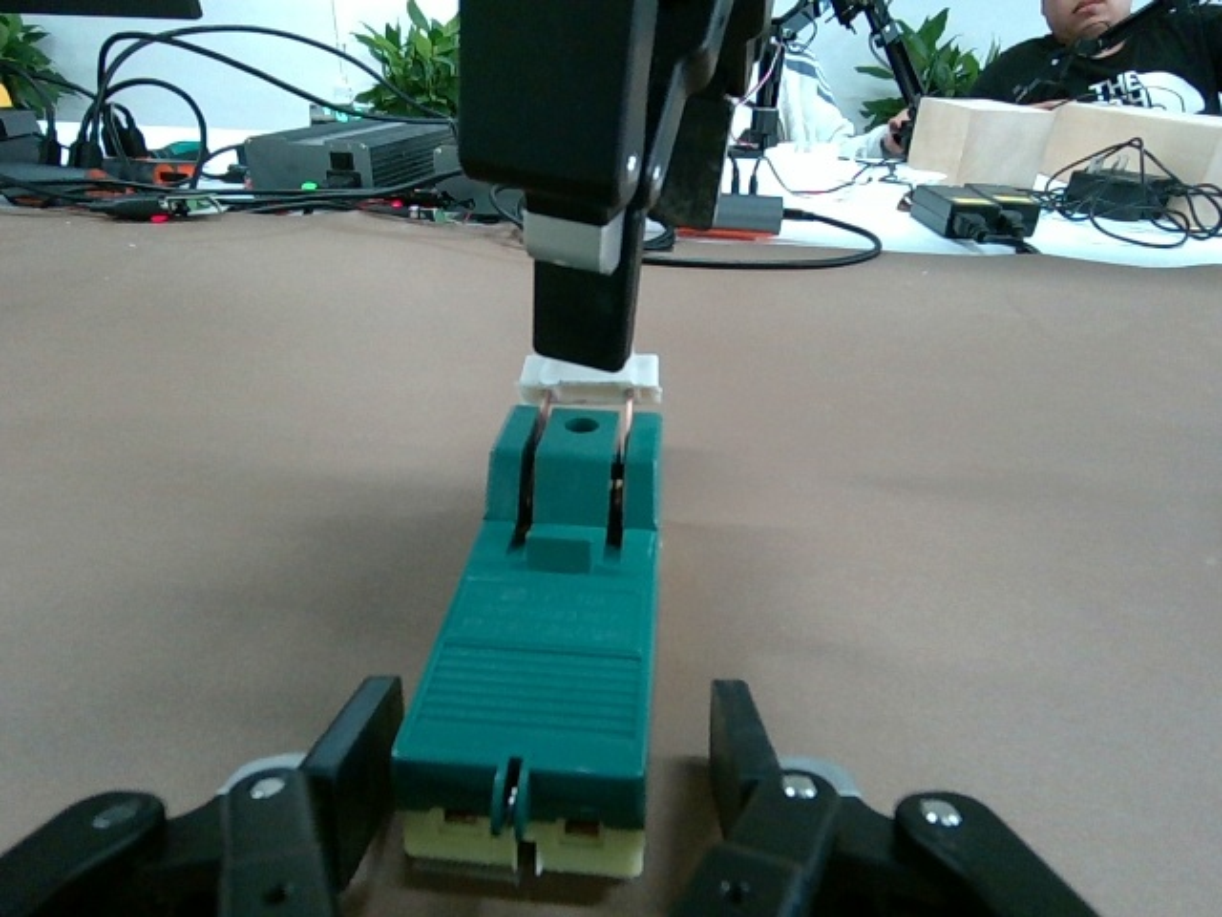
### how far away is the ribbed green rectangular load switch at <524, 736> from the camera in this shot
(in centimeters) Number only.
12.7

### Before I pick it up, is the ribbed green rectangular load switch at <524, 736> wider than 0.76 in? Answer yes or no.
yes

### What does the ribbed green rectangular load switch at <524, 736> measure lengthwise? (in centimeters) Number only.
10.7

